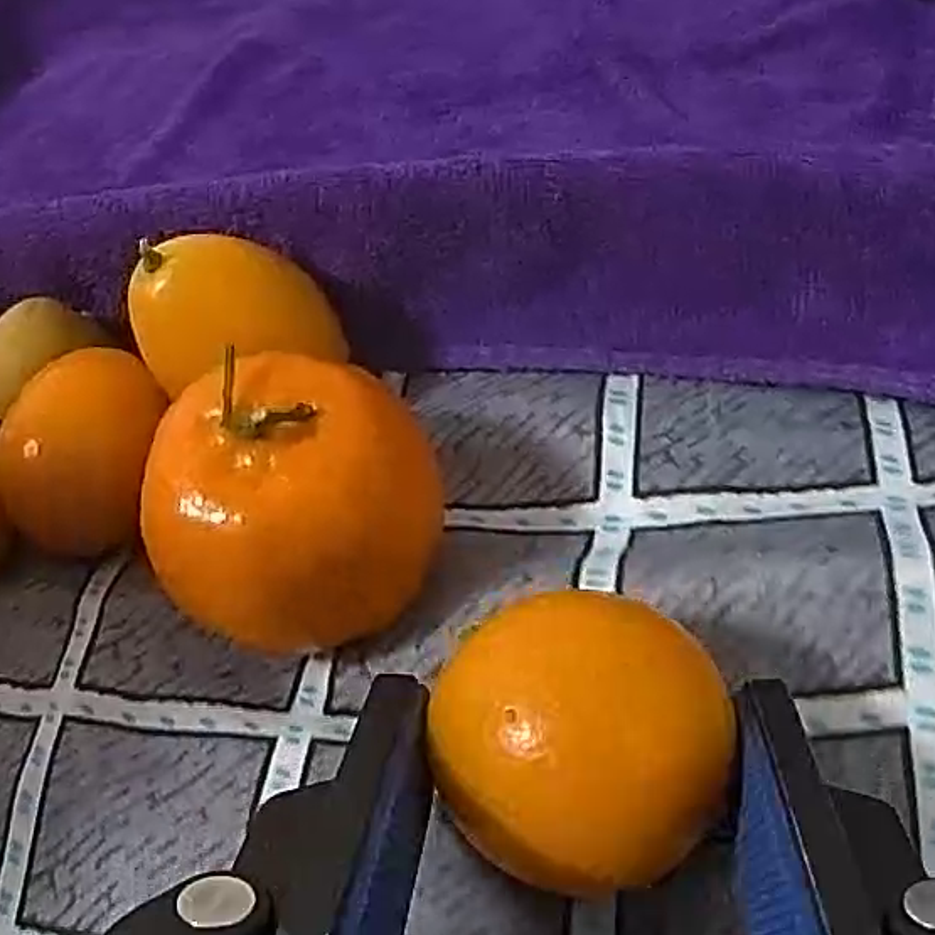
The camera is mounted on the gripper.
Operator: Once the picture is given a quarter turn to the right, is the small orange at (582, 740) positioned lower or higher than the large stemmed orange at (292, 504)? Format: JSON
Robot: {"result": "lower"}
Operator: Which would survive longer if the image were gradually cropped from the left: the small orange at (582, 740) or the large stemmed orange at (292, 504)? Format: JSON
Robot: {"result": "the small orange"}
